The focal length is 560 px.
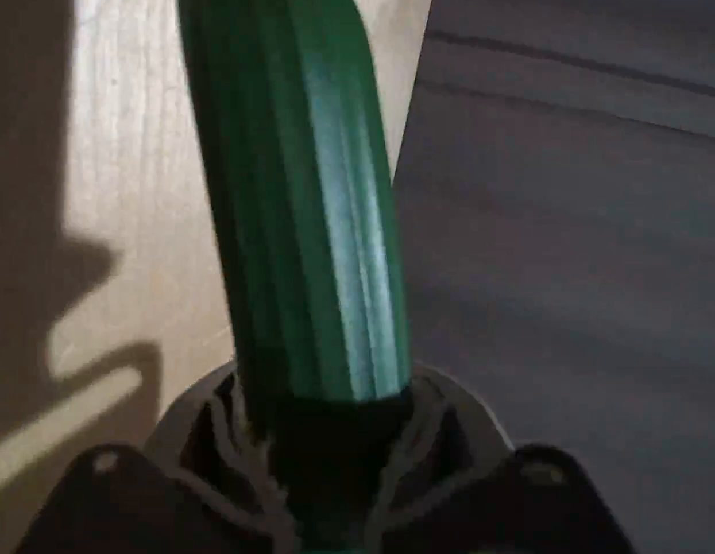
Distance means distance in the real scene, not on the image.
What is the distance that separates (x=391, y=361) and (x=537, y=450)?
2.6 cm

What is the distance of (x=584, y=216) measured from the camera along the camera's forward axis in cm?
100.0

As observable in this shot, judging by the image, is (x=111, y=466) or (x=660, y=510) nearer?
(x=111, y=466)

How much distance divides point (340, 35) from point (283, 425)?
6.3cm

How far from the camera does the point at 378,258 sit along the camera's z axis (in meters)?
0.090

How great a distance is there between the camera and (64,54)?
10.3 cm

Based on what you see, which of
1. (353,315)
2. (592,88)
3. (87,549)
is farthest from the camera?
(592,88)

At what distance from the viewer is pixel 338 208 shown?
8.4cm

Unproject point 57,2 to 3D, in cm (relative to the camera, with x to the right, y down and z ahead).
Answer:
(-5.8, -5.2, 9.6)

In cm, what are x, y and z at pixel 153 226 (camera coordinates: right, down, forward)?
(-5.7, -1.3, 15.3)

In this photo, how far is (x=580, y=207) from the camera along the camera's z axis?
0.996 m

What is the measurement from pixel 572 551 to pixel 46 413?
0.121 meters

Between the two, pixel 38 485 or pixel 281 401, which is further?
pixel 38 485

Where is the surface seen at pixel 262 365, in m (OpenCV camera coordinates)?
(-0.015, 0.014, 0.091)

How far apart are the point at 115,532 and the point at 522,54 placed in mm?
1003

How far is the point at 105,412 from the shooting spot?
6.26 inches

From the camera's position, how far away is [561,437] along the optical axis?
1157 millimetres

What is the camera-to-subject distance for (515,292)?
3.561ft

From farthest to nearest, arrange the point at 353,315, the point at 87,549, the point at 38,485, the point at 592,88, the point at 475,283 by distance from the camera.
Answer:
1. the point at 475,283
2. the point at 592,88
3. the point at 38,485
4. the point at 353,315
5. the point at 87,549

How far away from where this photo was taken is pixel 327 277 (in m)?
0.086

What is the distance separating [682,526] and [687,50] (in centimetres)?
95.7

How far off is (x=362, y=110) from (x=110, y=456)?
0.213ft

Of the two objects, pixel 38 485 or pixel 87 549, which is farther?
pixel 38 485
